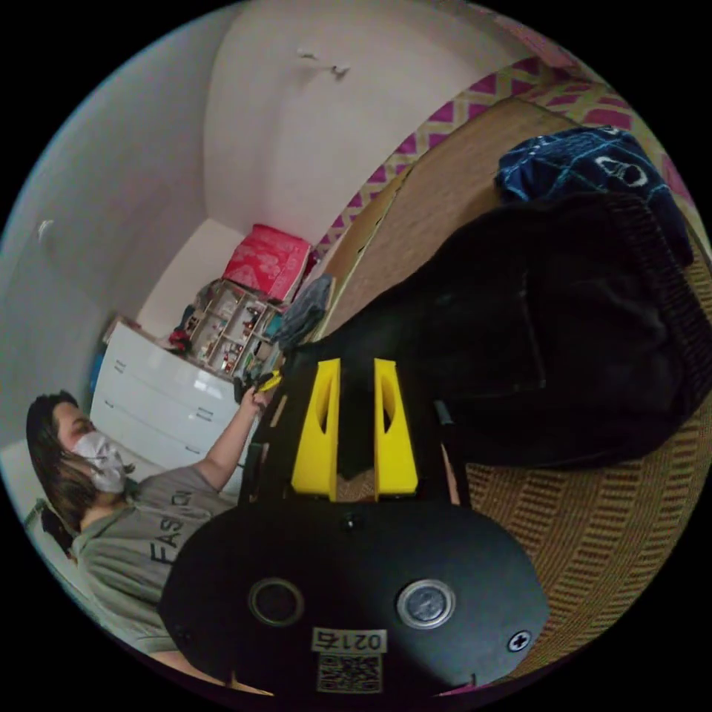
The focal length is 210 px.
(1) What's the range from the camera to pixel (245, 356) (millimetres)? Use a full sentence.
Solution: Pixel (245, 356) sits 3193 millimetres from the camera.
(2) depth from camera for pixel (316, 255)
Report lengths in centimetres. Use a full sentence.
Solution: Pixel (316, 255) is at a depth of 319.4 centimetres.
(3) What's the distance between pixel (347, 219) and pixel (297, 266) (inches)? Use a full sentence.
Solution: Measured in 3D, the distance from pixel (347, 219) to pixel (297, 266) is 43.6 inches.
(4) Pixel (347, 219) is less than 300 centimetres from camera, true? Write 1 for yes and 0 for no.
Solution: 1
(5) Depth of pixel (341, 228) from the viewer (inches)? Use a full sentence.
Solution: From the lens, pixel (341, 228) is about 97.1 inches away.
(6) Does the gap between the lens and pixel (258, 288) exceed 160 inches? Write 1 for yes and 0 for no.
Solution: 0
